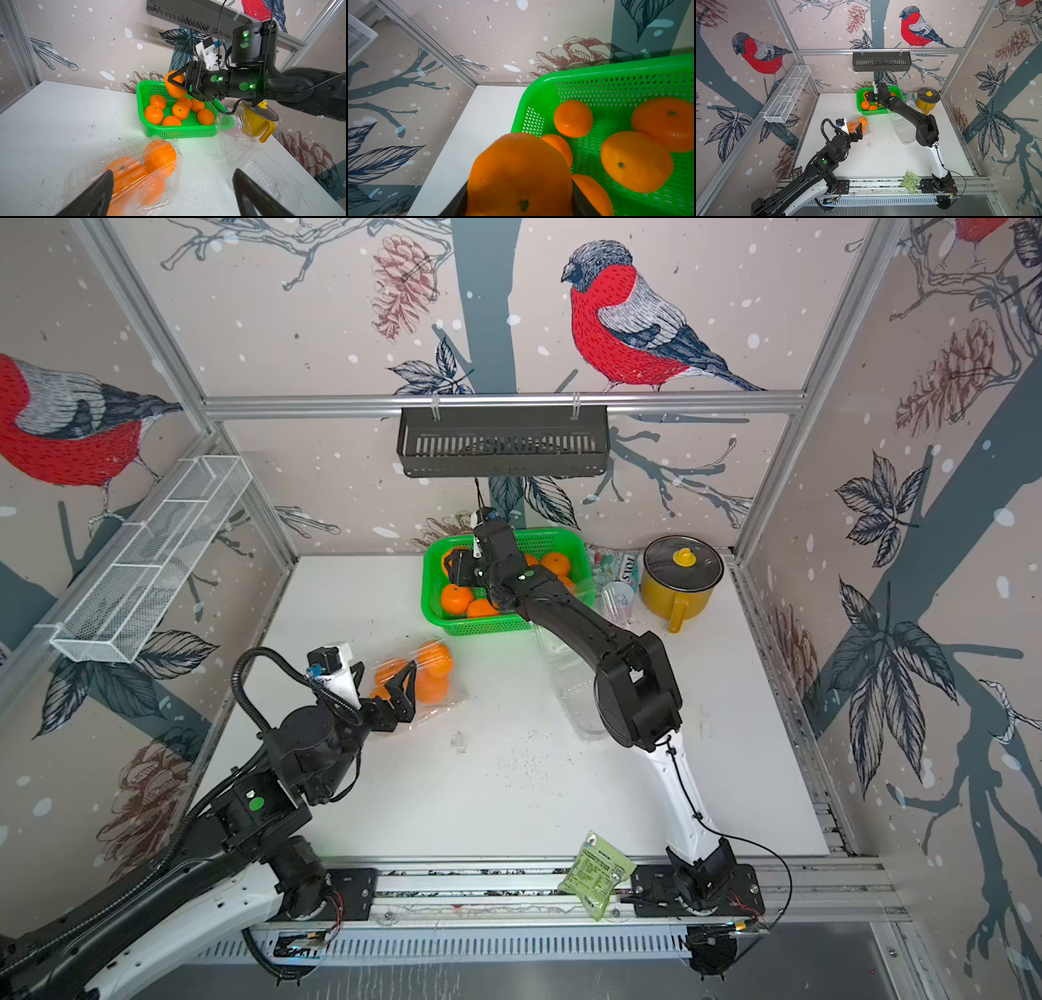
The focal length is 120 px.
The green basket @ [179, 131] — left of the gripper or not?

No.

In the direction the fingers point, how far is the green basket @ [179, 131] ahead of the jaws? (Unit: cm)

About 26.3 cm.

